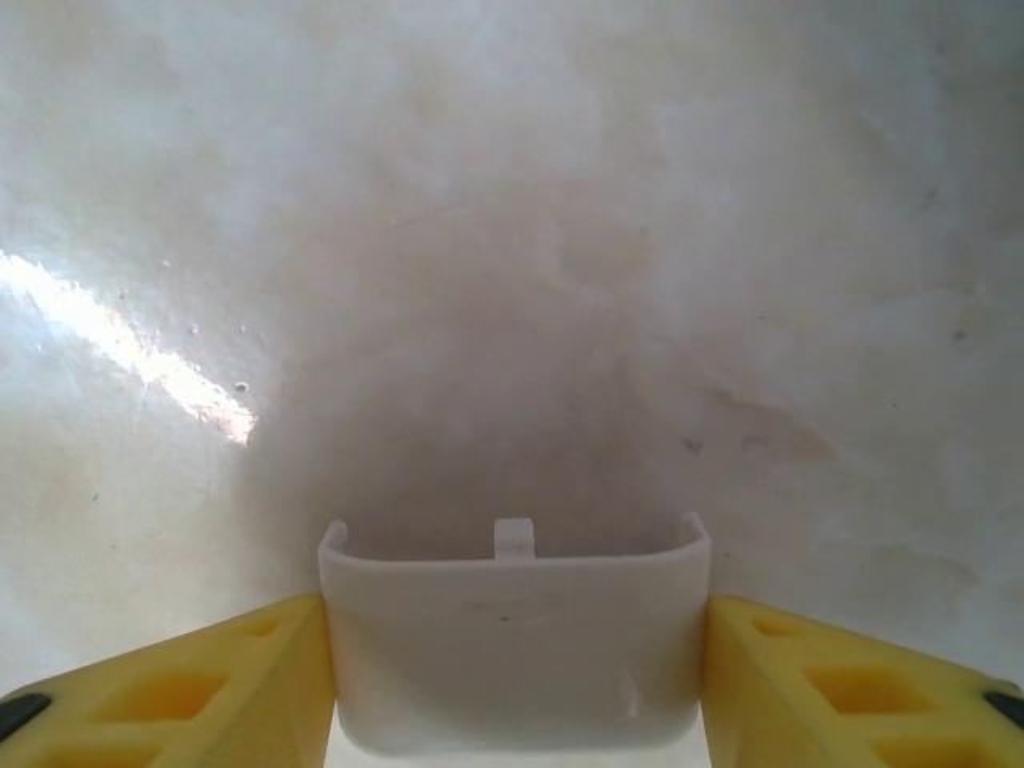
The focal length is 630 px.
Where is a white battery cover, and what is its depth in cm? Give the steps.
Location: (512, 616)
Opposite edges: (330, 640), (703, 631)
Size in the image = sqrt((703 - 330)^2 + (640 - 631)^2) = 373 px
Real size: about 5.2 cm
Distance = focal length * real size / size in the image = 630 * 5.2 / 373 = 8.8 cm
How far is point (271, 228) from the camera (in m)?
0.082
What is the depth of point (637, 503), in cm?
9.5
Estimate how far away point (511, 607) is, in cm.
8.3
